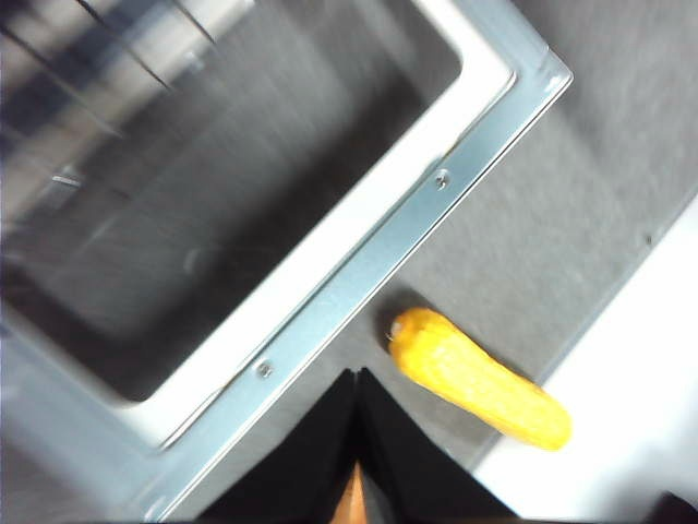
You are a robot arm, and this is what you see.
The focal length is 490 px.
**Question:** Should the hand be moved left or right to match up with the orange-yellow vegetable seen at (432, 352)?
**Answer:** Right

**Question:** Would the orange-yellow vegetable remain out ahead of the end effector after it moves 20 cm forward? Yes or no?
**Answer:** No

